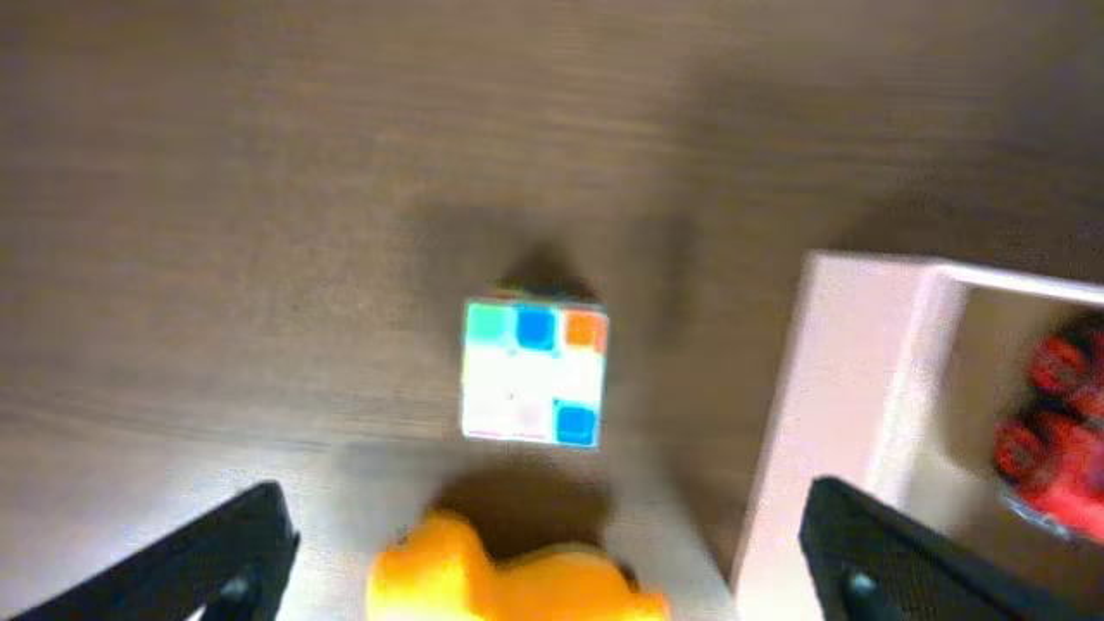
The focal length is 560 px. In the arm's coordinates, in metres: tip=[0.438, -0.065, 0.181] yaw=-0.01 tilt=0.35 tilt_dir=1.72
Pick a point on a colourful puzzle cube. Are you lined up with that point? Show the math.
Colourful puzzle cube: at (535, 338)
Where the gripper would land: (571, 362)
Gap right in the image ≈ -0.015 m
Gap up in the image ≈ 0.010 m
Image right, in the arm's axes = (cos(yaw), sin(yaw)) = (cos(-0.01), sin(-0.01)) = (1.000, -0.010)
Image up, in the arm's axes = (-sin(yaw), cos(yaw)) = (0.010, 1.000)
Move = gap right × image right + gap up × image up = -0.015 × (1.000, -0.010) + 0.010 × (0.010, 1.000) = (-0.015, 0.010) m
Goal = tip + move = (0.438, -0.065) + (-0.015, 0.010) = (0.423, -0.055) m
Distance to move = √((-0.015)² + 0.010²) = 0.018 m
Lined up (within 0.02 m)? 0.018 < 0.02, so yes
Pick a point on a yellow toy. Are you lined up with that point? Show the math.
Yellow toy: at (435, 580)
Where the gripper would land: (571, 362)
Gap right in the image ≈ -0.060 m
Gap up in the image ≈ -0.102 m
Image right, in the arm's axes = (cos(yaw), sin(yaw)) = (cos(-0.01), sin(-0.01)) = (1.000, -0.010)
Image up, in the arm's axes = (-sin(yaw), cos(yaw)) = (0.010, 1.000)
Move = gap right × image right + gap up × image up = -0.060 × (1.000, -0.010) + (-0.102) × (0.010, 1.000) = (-0.061, -0.101) m
Goal = tip + move = (0.438, -0.065) + (-0.061, -0.101) = (0.377, -0.166) m
Distance to move = √((-0.061)² + (-0.101)²) = 0.118 m
Lined up (within 0.02 m)? 0.118 ≥ 0.02, so no
